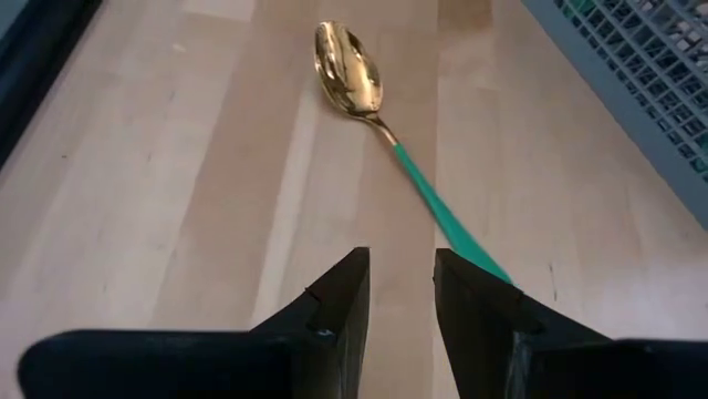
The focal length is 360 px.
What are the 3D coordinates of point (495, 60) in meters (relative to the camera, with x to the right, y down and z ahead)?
(0.109, -0.113, 0.282)

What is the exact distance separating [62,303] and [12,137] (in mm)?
100

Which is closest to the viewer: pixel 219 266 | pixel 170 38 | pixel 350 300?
pixel 350 300

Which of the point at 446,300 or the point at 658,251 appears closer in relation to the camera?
the point at 446,300

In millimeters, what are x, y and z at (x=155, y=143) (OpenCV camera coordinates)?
(-120, -35, 211)

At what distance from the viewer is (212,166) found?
8.30 inches

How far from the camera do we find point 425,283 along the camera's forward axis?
0.202m

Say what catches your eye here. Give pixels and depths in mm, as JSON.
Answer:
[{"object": "spoon", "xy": [353, 72], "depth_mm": 233}]

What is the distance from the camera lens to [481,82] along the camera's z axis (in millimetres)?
270

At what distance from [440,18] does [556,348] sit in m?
0.303

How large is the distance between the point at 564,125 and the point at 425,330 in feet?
0.615

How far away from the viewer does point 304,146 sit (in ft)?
0.739

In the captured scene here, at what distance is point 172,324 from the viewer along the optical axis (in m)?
0.175

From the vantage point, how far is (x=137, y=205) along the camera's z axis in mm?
195

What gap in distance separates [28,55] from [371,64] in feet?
0.666

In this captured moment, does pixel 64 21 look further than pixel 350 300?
Yes

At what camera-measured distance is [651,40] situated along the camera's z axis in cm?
24.2

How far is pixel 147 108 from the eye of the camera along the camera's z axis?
0.219 m
